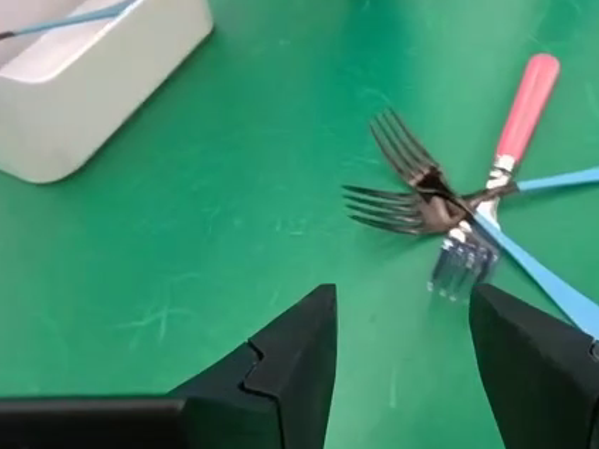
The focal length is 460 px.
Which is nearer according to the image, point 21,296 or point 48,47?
point 21,296

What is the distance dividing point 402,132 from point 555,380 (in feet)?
0.72

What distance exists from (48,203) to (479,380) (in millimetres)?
260

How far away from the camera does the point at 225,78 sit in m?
0.33

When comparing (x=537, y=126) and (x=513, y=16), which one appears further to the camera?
(x=513, y=16)

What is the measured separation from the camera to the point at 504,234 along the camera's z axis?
0.22 metres

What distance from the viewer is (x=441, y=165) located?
253 mm

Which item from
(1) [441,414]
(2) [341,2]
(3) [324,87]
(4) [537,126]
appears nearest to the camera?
(1) [441,414]

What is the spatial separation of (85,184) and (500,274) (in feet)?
0.80

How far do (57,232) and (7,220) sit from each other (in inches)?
1.42

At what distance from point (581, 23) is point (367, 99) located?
162 millimetres

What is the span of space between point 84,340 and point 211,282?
6.6 centimetres

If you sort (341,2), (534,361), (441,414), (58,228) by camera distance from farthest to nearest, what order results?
(341,2) > (58,228) > (441,414) > (534,361)

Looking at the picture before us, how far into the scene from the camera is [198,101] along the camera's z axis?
0.32 meters

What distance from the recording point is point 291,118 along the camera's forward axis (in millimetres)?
295

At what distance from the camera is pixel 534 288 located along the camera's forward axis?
205 mm

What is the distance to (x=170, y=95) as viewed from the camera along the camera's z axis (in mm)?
327

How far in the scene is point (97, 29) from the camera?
0.37 m

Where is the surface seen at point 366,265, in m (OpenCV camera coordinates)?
(0.034, 0.021, 0.230)

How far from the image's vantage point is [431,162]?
0.25 metres

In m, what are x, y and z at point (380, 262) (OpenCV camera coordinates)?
(0.041, 0.019, 0.229)

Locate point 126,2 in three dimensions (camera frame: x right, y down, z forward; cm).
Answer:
(-13.3, -17.4, 37.8)

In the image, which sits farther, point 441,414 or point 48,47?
point 48,47
